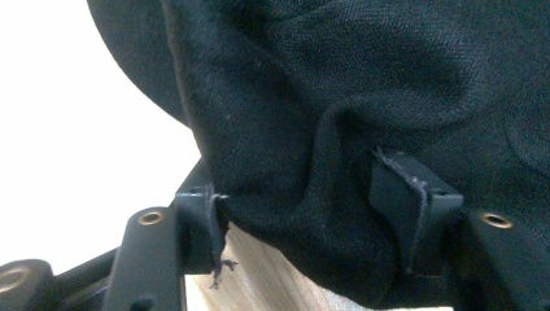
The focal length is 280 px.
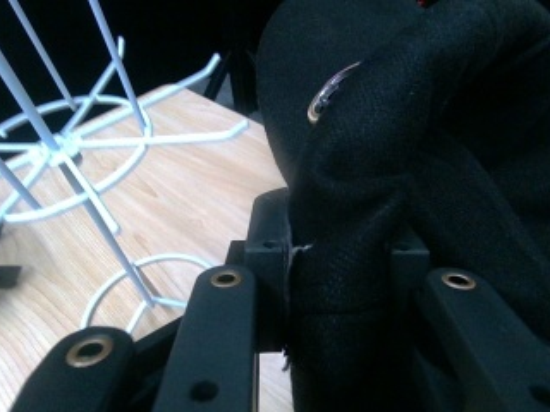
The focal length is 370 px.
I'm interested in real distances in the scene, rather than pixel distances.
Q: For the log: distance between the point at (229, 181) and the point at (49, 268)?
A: around 23.0 cm
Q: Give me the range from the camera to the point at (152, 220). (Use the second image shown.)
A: around 45.0 cm
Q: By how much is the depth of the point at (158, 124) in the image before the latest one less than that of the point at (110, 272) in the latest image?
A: 28.1 cm
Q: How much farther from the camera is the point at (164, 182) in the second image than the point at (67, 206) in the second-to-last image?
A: 37.5 cm
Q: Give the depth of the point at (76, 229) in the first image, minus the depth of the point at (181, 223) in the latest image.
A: -34.3 cm
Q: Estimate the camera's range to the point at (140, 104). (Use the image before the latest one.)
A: around 13.5 cm
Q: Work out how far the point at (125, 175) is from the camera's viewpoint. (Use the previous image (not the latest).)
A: around 12.8 cm
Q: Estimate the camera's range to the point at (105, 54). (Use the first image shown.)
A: around 13.6 cm
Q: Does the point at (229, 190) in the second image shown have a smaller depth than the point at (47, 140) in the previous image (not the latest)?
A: no
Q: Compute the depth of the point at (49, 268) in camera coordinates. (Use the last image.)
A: around 42.0 cm
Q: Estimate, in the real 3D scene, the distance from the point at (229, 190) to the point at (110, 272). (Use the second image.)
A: around 16.8 cm
